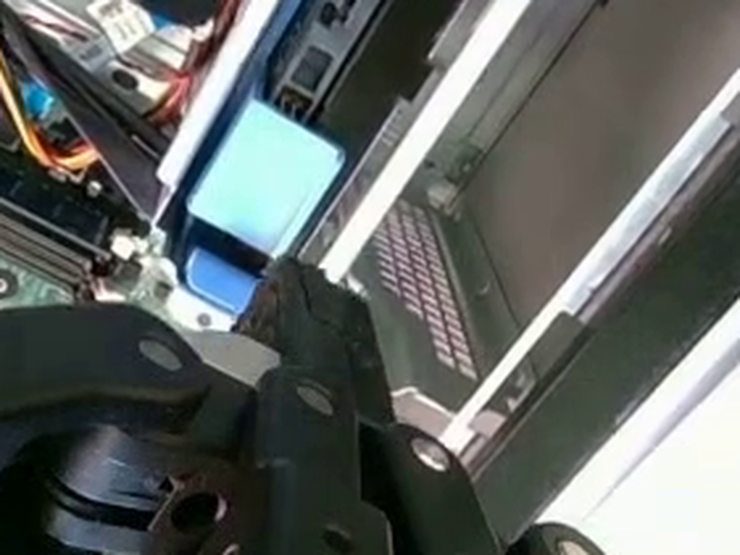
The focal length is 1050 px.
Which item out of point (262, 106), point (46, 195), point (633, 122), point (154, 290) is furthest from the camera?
point (154, 290)

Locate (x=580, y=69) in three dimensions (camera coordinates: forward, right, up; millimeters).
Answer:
(329, 61, 61)

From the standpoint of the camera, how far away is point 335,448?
108 mm

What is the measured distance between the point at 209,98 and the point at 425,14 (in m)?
0.045

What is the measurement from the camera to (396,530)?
11.0 cm

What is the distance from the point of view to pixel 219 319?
22.0 centimetres

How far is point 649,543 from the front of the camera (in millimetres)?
458

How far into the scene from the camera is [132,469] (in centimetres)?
11.0

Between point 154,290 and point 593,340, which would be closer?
point 593,340

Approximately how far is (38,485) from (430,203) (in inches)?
10.63

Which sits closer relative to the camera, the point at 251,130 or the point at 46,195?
the point at 251,130

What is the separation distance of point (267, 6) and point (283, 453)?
0.402ft

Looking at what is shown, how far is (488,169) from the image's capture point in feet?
1.174

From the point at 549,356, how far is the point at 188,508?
115mm

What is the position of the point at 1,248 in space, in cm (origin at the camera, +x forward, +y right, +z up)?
(35.1, -12.7, 1.0)

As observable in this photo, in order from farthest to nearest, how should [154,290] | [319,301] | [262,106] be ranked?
[154,290] → [262,106] → [319,301]

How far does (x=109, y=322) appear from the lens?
11.2 centimetres

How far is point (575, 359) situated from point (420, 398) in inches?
1.41

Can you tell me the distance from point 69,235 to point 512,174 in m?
0.143

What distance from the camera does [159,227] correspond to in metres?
0.222

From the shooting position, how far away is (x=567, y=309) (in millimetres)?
212

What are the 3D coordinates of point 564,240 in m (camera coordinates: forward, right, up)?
(0.277, 0.049, 0.009)

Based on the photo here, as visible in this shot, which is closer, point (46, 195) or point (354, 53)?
point (354, 53)
